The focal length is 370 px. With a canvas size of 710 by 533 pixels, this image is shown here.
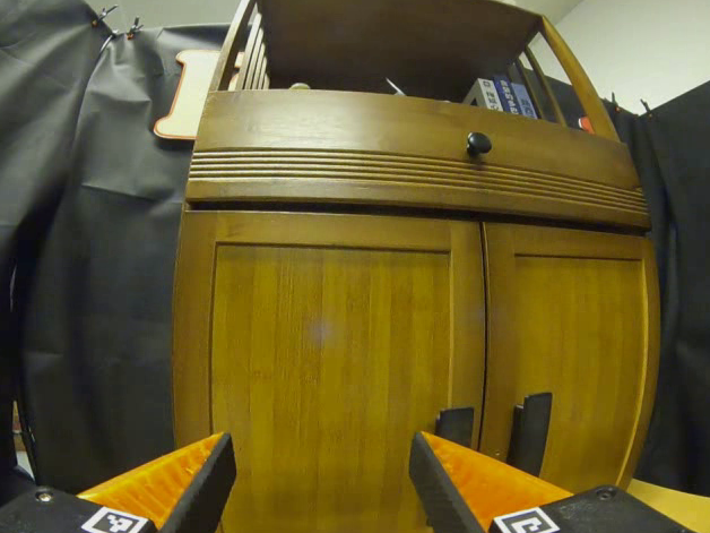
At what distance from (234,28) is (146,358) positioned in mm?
634

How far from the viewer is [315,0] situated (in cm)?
47.2

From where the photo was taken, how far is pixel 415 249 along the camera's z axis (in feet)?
0.970

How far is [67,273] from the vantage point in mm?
484

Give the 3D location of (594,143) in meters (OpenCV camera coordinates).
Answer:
(0.305, -0.176, 0.359)

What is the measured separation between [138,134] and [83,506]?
0.811 m

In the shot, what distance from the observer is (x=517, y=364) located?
0.961ft

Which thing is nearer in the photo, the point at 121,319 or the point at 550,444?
the point at 550,444

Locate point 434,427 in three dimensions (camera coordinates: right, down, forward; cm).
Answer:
(7.0, 15.2, 27.2)

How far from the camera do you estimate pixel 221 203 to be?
0.914ft

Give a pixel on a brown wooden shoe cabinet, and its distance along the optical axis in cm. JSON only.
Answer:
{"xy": [410, 188], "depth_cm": 30.2}

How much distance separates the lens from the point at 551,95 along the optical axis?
513mm

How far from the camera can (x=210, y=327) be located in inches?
10.11

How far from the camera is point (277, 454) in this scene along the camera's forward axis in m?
0.248

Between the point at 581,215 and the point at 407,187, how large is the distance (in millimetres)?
196

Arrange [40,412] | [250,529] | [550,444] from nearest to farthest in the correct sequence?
[250,529] → [550,444] → [40,412]

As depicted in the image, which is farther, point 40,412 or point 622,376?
point 40,412

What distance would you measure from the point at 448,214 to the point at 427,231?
0.030 m

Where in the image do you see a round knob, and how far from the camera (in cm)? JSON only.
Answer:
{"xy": [477, 143], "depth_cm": 30.8}
